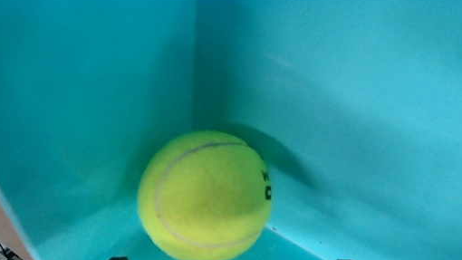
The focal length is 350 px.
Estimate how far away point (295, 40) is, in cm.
14.3
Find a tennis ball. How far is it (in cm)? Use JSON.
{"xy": [204, 197], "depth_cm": 15.4}
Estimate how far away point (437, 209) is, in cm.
15.6
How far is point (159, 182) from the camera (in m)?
0.158
